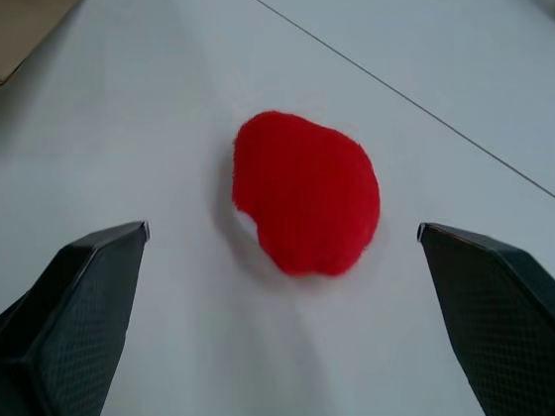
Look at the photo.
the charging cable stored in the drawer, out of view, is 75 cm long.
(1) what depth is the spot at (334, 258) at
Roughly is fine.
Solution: About 16 cm from the camera.
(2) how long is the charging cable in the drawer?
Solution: the charging cable is 75 cm long.
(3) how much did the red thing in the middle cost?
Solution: i can't tell what it cost from a photo.
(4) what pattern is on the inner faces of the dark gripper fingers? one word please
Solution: grid
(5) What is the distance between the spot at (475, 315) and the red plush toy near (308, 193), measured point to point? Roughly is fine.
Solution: It comes to 8 cm.
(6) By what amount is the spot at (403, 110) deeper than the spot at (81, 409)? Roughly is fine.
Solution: I'd say 20 cm.
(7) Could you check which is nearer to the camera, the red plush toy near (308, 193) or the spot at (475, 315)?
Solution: Pretty sure it's the spot at (475, 315).
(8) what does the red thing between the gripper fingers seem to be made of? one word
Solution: fabric
